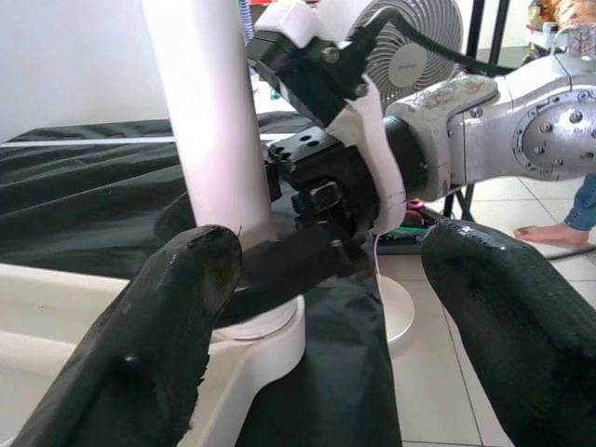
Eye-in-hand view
Distance from camera: which is greater, the point at (176, 45) or the point at (371, 417)?
Between the point at (176, 45) and the point at (371, 417), the object deeper in the scene is the point at (371, 417).
The point at (404, 48) nearer to the lens than the point at (505, 279)?
no
Not the pixel distance, the real one: how far is the point at (176, 45) from the point at (206, 184)? Roughly is fine.
The segment joining the point at (176, 45) and the point at (206, 184) has a length of 5 cm.
